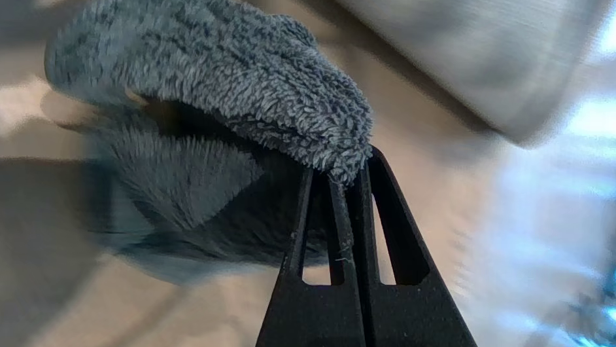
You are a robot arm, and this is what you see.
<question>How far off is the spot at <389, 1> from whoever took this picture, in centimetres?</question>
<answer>27.0 centimetres.</answer>
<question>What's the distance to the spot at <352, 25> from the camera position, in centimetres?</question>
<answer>32.3 centimetres.</answer>
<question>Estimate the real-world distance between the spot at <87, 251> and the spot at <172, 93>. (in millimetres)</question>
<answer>137 millimetres.</answer>
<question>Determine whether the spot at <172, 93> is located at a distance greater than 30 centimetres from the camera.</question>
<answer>No.</answer>
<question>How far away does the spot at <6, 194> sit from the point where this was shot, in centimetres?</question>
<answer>19.2 centimetres.</answer>
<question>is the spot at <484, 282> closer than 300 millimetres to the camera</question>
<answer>No.</answer>
